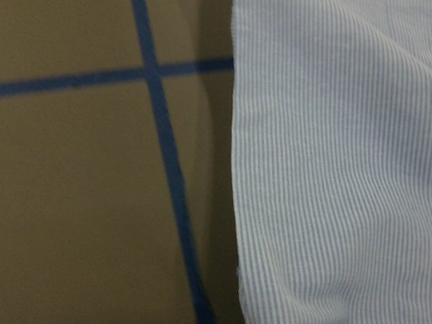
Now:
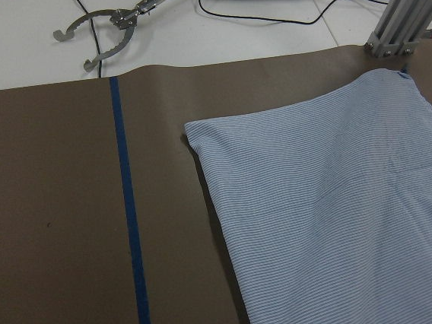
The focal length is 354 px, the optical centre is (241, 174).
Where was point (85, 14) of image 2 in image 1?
out of view
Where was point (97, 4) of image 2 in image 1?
out of view
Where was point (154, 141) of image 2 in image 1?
out of view
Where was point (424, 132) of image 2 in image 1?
out of view
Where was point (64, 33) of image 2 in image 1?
out of view
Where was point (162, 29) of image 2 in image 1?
out of view
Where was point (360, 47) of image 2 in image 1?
out of view
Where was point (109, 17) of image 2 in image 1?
out of view
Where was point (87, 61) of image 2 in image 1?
out of view
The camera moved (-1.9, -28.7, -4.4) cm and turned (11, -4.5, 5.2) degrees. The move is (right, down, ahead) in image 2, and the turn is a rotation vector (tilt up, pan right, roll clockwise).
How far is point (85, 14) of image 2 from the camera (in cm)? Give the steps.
Match in image 1: out of view, so can't triangulate
Estimated depth ≈ 65.0 cm
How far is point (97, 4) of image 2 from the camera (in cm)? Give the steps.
Match in image 1: out of view, so can't triangulate
Estimated depth ≈ 66.5 cm
